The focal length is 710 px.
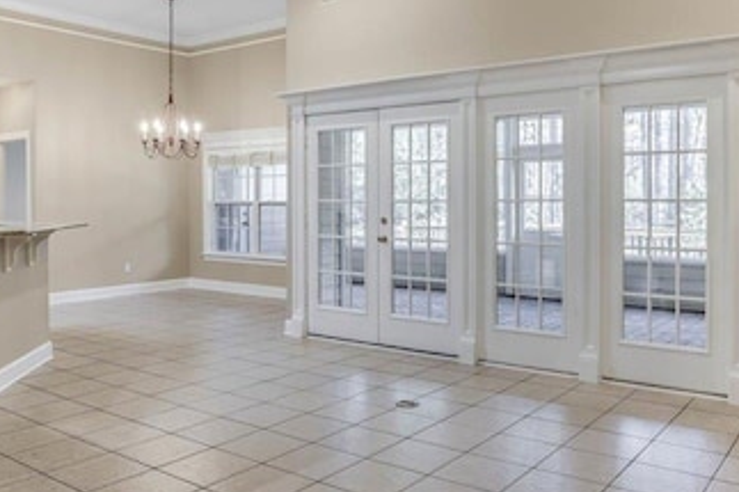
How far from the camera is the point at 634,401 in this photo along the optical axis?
4.58 metres

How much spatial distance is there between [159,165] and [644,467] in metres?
7.89

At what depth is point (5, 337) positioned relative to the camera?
16.5 feet

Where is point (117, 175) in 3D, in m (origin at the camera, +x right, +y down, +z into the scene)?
(-3.30, -0.95, 9.28)

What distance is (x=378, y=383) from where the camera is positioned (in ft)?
16.7

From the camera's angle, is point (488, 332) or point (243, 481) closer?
point (243, 481)

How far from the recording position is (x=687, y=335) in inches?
183

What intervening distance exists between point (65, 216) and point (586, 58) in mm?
6645

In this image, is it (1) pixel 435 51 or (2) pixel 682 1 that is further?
(1) pixel 435 51

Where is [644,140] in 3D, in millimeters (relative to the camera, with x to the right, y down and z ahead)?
(1853, -719, 4714)

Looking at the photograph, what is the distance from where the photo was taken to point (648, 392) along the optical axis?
476cm

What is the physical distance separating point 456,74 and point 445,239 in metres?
1.30

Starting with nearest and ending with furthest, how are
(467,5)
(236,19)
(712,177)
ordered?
(712,177) < (467,5) < (236,19)

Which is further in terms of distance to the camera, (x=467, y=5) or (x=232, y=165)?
(x=232, y=165)

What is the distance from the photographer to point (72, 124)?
8762 millimetres

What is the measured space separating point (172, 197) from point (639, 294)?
23.0 ft

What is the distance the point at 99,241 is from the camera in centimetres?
910

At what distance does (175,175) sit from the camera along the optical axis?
10006 millimetres

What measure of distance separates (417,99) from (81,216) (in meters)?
5.19

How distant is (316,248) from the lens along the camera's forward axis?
6.54 meters

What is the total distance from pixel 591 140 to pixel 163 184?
6.66 meters

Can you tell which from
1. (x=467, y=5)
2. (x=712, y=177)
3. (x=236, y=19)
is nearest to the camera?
(x=712, y=177)

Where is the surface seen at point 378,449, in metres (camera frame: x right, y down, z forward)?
(0.05, 1.05, 3.79)
